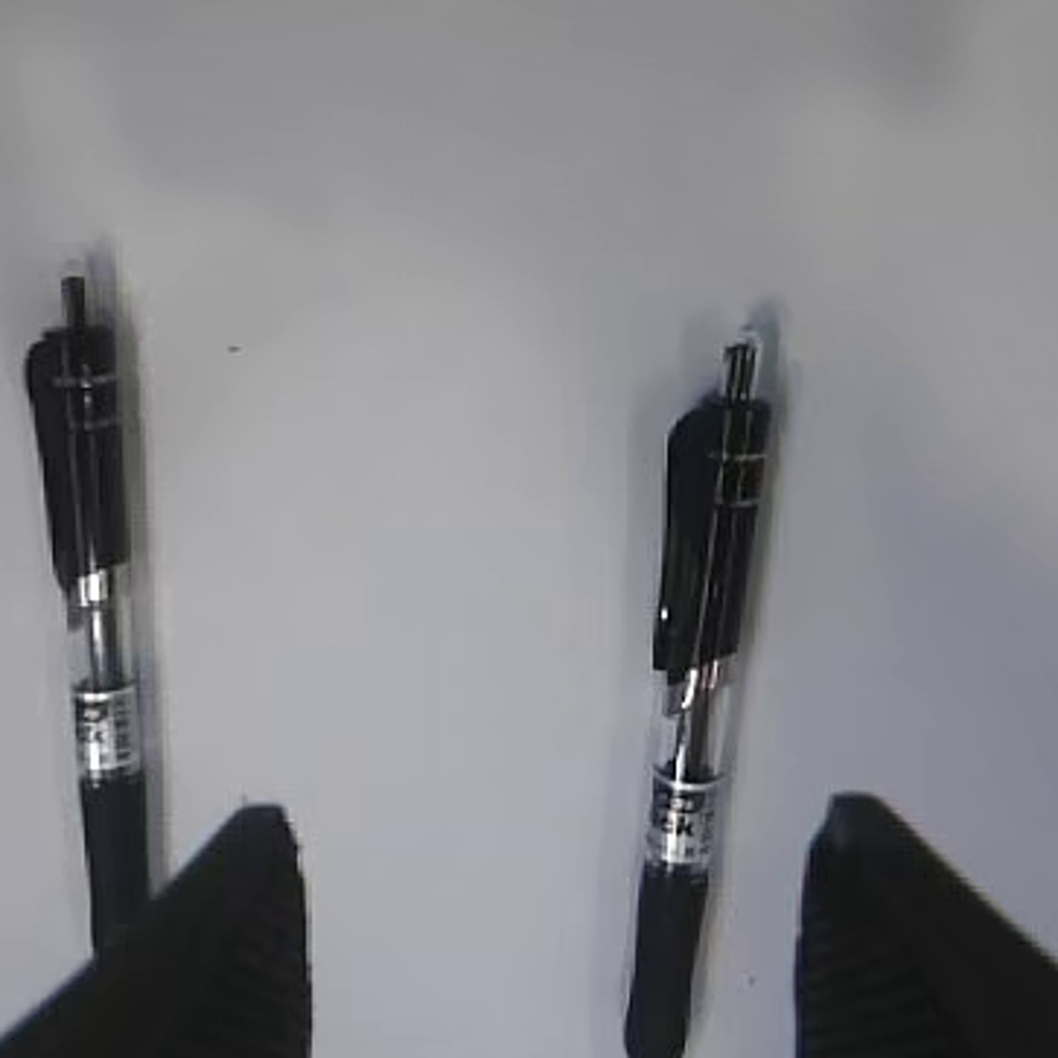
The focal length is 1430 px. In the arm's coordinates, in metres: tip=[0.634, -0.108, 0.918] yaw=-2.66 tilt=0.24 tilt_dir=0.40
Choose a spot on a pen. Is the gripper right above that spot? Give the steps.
Pen: pixel (715, 444)
Spot straight below the gripper: (704, 416)
Offset right in the image ≈ 0.002 m
Offset up in the image ≈ -0.005 m
Image right, in the arm's axes = (cos(yaw), sin(yaw)) = (cos(-2.66), sin(-2.66)) = (-0.886, -0.463)
Image up, in the arm's axes = (-sin(yaw), cos(yaw)) = (0.463, -0.886)
Move = offset right × image right + offset up × image up = 0.002 × (-0.886, -0.463) + (-0.005) × (0.463, -0.886) = (-0.004, 0.004) m
Goal = tip + move = (0.634, -0.108) + (-0.004, 0.004) = (0.630, -0.104) m
Distance to move = √((-0.004)² + 0.004²) = 0.006 m
Lined up (within 0.02 m)? 0.006 < 0.02, so yes
